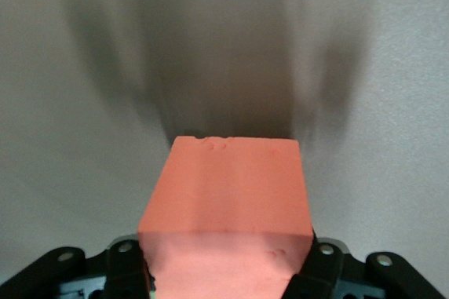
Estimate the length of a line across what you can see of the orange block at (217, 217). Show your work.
Actual size ≈ 6.0 cm
Opposite edges: (142, 217), (309, 217)
Apparent size = 309 − 142 = 167 px
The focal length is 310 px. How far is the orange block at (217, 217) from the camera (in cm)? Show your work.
Depth = focal length × actual size / apparent size = 310 × 6.0 / 167 = 11.1 cm
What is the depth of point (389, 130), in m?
0.149
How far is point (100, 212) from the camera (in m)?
0.237
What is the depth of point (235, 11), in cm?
13.8
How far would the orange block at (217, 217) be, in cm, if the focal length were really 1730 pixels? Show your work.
Depth = focal length × actual size / apparent size = 1730 × 6.0 / 167 = 62.2 cm
